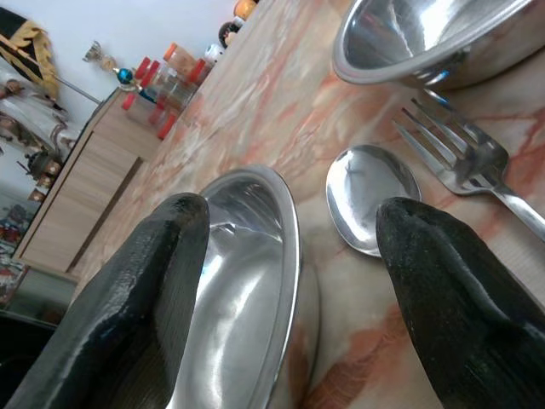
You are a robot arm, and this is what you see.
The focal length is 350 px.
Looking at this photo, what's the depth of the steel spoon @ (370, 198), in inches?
Close to 5.6 in.
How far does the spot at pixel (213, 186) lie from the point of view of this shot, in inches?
About 8.0 in.
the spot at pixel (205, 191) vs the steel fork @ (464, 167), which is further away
It's the spot at pixel (205, 191).
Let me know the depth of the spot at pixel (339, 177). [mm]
158 mm, roughly.
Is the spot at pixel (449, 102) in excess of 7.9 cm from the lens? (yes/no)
yes
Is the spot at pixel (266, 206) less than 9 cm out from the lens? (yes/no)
no
